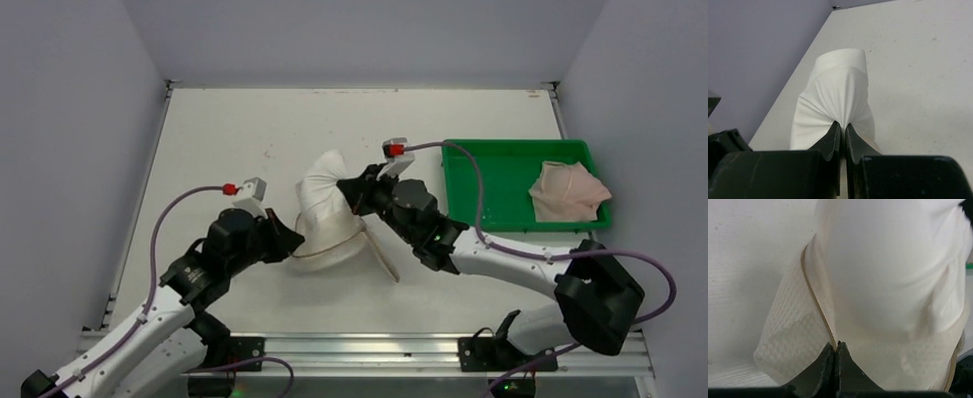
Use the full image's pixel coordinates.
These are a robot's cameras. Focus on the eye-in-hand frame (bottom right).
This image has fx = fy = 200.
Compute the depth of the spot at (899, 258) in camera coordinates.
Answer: 15.1cm
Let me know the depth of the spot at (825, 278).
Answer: 16.8cm
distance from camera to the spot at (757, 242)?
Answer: 25.4cm
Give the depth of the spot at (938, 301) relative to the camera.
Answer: 17.1cm
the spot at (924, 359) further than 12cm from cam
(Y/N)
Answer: Y
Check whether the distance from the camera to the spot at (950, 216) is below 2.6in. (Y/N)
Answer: N
